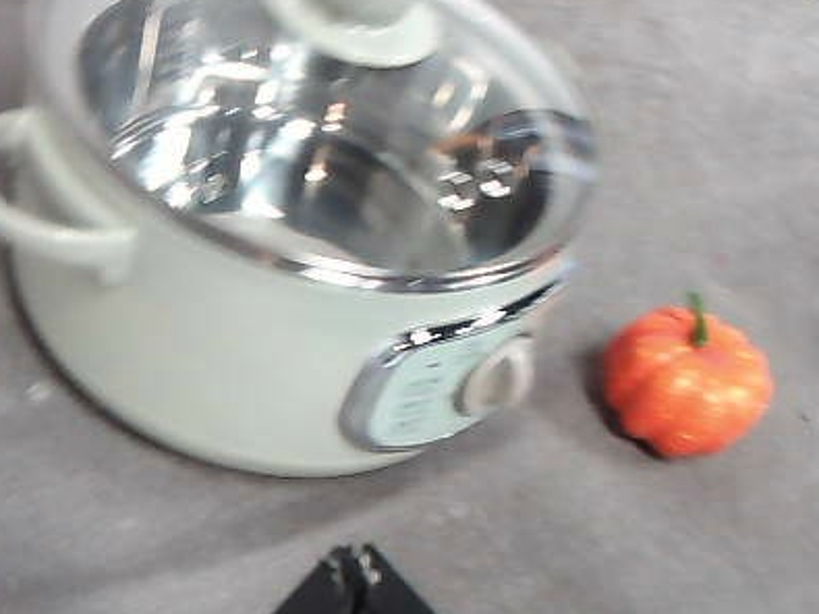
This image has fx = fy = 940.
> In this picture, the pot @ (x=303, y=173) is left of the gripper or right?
Left.
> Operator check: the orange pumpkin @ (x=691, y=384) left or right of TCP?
Right.
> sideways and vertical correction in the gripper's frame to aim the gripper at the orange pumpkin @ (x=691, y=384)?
Right by 16.9 cm; down by 9.3 cm.
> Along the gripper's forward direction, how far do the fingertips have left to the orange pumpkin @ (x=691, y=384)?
Around 32.8 cm.
